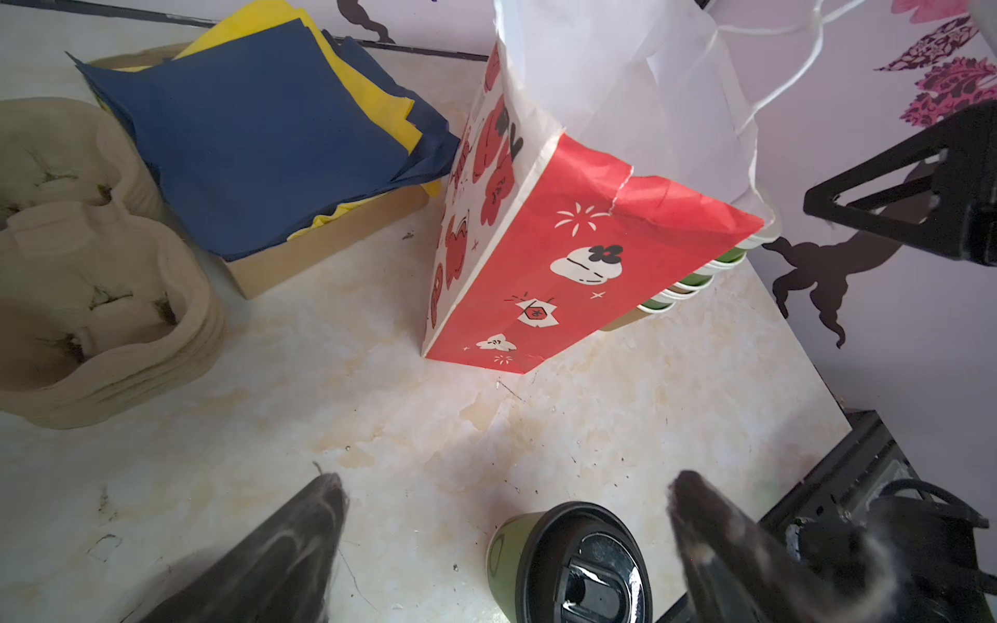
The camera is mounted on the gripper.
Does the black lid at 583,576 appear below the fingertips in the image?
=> Yes.
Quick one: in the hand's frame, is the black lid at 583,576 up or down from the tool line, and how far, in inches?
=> You'd move 5.2 inches down.
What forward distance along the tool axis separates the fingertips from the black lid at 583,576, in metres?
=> Close to 0.047 metres.
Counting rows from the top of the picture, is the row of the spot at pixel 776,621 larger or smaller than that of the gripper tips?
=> The row number is larger for the spot at pixel 776,621.
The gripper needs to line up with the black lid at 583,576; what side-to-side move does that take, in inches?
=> It's 1.8 inches right.
